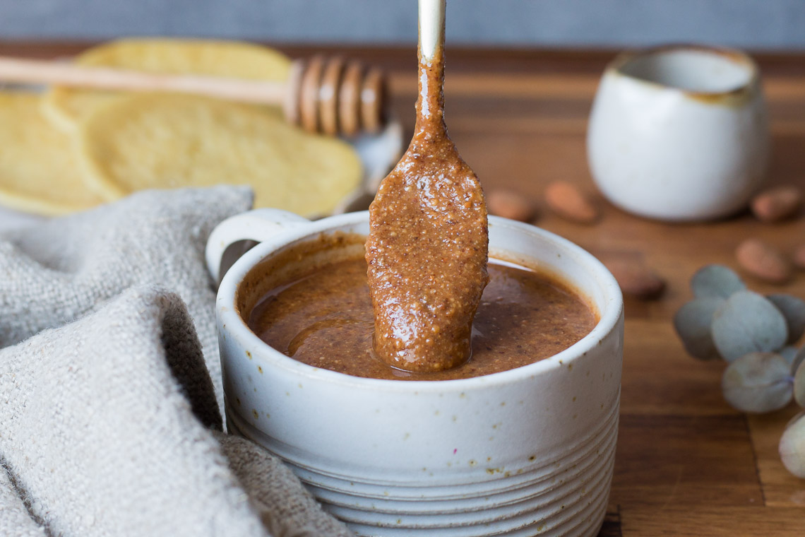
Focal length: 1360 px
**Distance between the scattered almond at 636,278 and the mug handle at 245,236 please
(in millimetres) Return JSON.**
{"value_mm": 150}

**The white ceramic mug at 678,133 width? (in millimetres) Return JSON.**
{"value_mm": 68}

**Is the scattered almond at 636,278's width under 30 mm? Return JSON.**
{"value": true}

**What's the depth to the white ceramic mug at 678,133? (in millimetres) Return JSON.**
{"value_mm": 499}

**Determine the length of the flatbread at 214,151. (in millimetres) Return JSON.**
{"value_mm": 115}

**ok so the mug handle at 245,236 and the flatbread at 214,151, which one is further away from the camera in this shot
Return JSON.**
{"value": "flatbread"}

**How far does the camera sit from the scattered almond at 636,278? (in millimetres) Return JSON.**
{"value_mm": 453}

